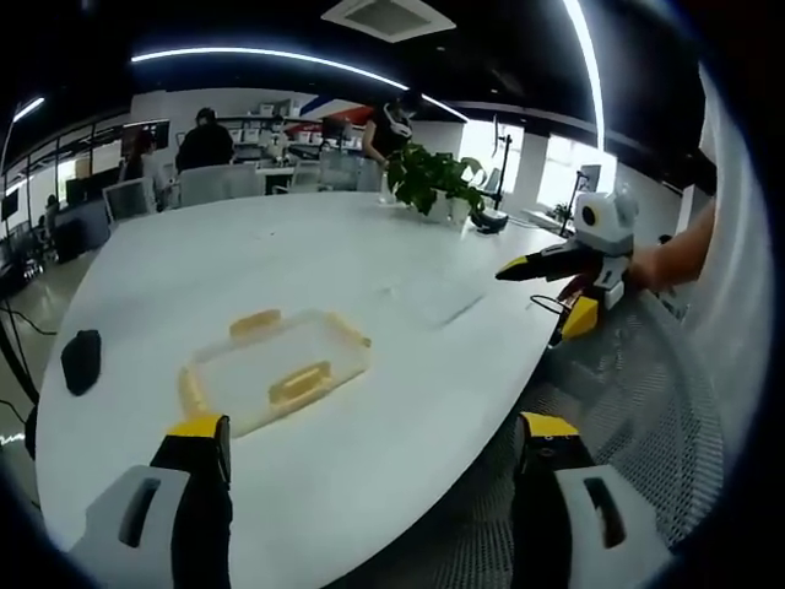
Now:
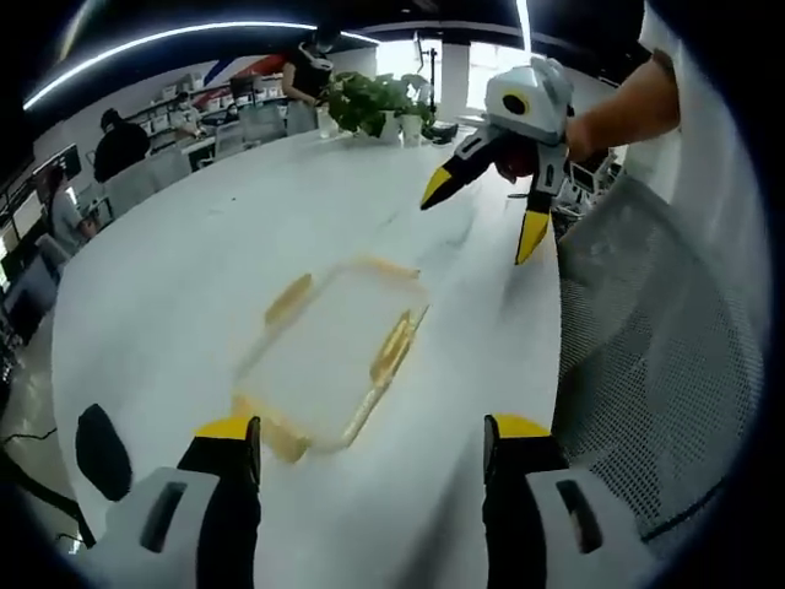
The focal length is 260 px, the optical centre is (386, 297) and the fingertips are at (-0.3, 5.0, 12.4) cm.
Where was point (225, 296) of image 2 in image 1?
[222, 303]
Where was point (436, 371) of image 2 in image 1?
[338, 420]
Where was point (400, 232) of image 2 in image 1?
[385, 303]
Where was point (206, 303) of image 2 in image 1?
[208, 303]
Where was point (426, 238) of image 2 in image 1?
[407, 315]
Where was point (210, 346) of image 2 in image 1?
[192, 333]
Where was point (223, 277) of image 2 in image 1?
[230, 290]
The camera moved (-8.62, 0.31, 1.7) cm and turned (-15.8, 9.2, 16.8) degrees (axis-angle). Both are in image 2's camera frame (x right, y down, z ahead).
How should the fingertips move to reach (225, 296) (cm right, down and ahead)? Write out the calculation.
Match in image 1: (222, 303)
Lens distortion: too large to triangulate
Depth by eye: about 24.5 cm
Right of the camera: about -17.7 cm
Down from the camera: about -0.1 cm
Offset = (right, down, depth) - fingertips = (-17.7, -0.1, 24.5) - (-0.3, 5.0, 12.4) = (-17.4, -5.1, 12.1) cm
Would closing now pinch that exact spot? no
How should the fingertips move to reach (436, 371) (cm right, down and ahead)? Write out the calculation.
Match in image 1: (338, 420)
Lens distortion: small
Corrected for the turn = (338, 420) rotated by (15.8, -9.2, -16.8) degrees = (326, 357)
Parallax in x = 326 - 436 = -110 px
Pixels from centre = 326 - 386 = -60 px
Depth = (focal length * move right - pixels from centre * move ahead) / parallax = (260 * (-8.62) - (-60) * 1.7) / (-110) = (-2241.2 - (-102)) / (-110) = -2139.2 / (-110) = 19.4 cm
Right of the camera: about 3.8 cm
Down from the camera: about 5.8 cm
Offset = (right, down, depth) - fingertips = (3.8, 5.8, 19.4) - (-0.3, 5.0, 12.4) = (4.1, 0.8, 7.0) cm
Would closing now pinch that exact spot? no
